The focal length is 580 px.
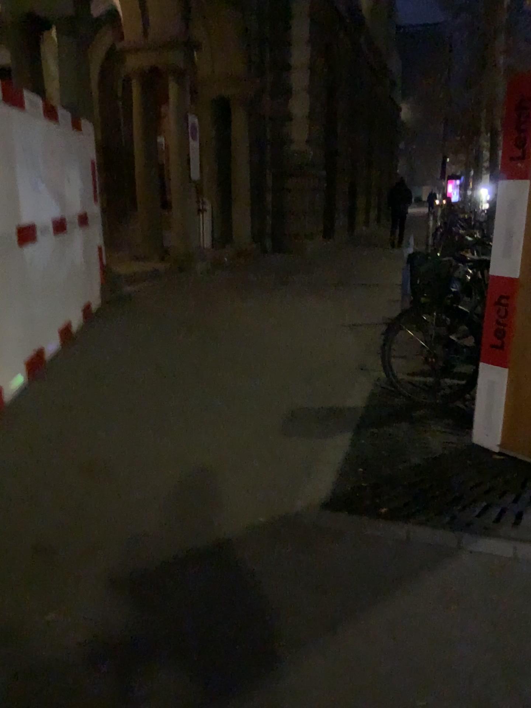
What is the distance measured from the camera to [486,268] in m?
3.25

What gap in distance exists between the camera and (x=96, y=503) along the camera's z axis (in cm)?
276

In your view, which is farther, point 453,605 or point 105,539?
point 105,539

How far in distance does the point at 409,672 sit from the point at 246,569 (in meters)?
0.73

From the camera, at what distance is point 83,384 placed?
4.34 m

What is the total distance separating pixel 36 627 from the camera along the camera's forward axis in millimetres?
1975

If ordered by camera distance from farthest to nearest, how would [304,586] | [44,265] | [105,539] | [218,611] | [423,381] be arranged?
[44,265], [423,381], [105,539], [304,586], [218,611]

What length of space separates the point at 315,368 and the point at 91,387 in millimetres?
1773

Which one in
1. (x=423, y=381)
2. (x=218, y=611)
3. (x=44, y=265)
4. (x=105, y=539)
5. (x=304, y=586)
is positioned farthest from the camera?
(x=44, y=265)

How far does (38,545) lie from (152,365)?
8.08ft

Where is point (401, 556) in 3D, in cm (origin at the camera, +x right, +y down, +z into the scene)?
(55, 85, 238)

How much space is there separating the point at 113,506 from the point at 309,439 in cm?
127

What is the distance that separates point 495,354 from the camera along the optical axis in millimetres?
3223

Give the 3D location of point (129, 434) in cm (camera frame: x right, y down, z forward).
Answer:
(-81, 53, 351)

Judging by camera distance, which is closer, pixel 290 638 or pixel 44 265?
pixel 290 638

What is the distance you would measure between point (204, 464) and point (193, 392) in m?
1.12

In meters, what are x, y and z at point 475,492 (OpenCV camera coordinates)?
(1.05, 0.73, 2.92)

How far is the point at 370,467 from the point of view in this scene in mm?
3205

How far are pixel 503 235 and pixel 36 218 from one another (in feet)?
11.3

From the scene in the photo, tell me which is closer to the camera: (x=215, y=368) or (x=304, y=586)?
(x=304, y=586)

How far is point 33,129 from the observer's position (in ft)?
15.0

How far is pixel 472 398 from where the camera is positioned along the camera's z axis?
350 centimetres

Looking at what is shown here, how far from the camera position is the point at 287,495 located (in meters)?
2.89
